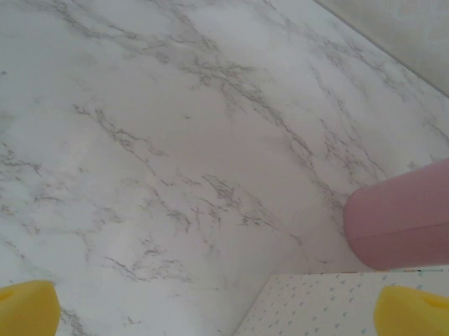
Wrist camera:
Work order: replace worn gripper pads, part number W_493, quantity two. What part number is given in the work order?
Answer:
The part number is W_493.
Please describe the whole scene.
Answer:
A white surface with grey marble-like veins fills most of the view. A pink rounded object is at the right edge, and a white item with small dots sits below it. Yellow tips, probably the gripper's fingers, show in the two lower corners.
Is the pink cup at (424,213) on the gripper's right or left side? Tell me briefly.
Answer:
In this image, the pink cup at (424,213) sits on the gripper's right.
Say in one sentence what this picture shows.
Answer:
It shows a marble-patterned surface with a pink rounded object and a white dotted item on the right, with yellow gripper tips in the bottom corners.
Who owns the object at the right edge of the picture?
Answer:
The photo doesn't show who owns it, so I can't tell.
